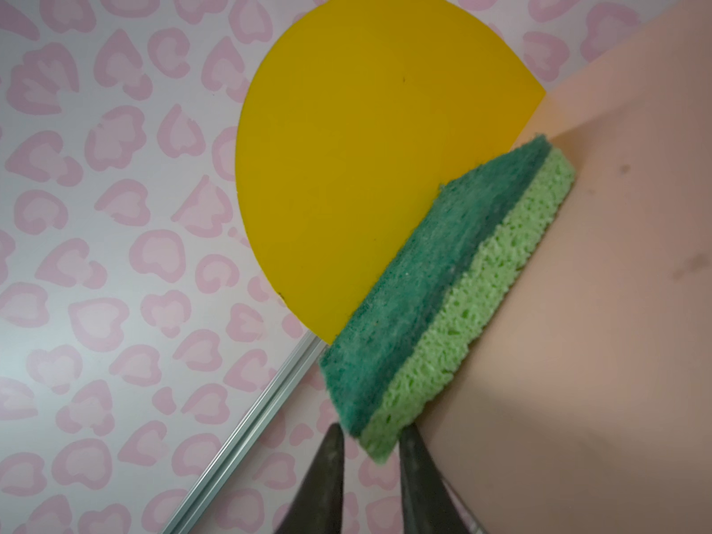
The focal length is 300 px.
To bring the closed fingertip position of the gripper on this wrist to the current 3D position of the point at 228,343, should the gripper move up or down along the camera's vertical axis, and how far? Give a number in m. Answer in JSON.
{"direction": "down", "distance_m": 0.055}

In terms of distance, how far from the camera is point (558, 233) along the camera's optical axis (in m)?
0.10

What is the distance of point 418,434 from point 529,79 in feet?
0.68

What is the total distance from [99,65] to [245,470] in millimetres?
567

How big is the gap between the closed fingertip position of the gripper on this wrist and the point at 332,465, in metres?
0.02

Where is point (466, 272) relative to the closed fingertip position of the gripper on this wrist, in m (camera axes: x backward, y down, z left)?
(-0.005, -0.049, -0.033)

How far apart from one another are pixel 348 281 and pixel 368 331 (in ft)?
0.12

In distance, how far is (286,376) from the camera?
16.94 inches

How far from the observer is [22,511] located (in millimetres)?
428

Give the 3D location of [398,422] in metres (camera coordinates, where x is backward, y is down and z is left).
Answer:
(-0.095, 0.047, -0.014)

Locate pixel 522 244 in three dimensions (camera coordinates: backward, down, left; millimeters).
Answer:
(-100, -7, -58)

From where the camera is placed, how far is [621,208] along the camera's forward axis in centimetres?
7.8

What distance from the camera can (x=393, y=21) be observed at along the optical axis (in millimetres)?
165

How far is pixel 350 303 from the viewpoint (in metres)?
0.16

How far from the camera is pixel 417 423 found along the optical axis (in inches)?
3.97

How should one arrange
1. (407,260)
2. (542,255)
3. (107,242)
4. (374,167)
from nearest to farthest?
(542,255), (407,260), (374,167), (107,242)

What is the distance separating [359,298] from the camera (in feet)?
0.52

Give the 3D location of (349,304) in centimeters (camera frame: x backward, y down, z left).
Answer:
(-15.8, 1.8, 0.3)

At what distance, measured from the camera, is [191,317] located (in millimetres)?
445

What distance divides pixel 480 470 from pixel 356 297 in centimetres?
9.9

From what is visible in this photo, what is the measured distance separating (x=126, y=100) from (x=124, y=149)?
0.198 feet

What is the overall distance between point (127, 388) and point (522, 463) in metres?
0.53

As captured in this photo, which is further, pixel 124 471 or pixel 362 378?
pixel 124 471

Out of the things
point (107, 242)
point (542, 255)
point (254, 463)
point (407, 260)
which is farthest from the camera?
point (254, 463)

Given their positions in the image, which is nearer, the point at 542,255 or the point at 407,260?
the point at 542,255

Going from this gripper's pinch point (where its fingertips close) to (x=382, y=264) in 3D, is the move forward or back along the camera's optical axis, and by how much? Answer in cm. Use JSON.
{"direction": "forward", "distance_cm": 6.8}
